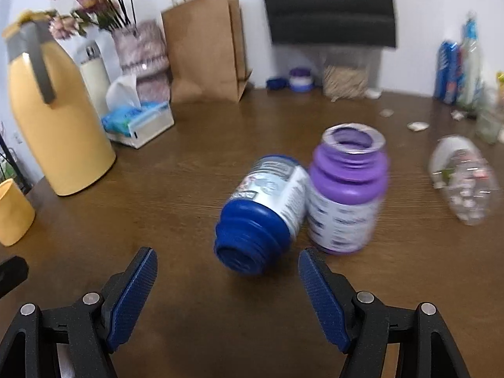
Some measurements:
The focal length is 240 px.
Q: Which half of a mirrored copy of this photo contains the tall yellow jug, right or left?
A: Right.
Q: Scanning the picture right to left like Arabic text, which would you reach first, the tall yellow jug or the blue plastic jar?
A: The blue plastic jar.
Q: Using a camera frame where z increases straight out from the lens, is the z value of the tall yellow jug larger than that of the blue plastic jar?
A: Yes.
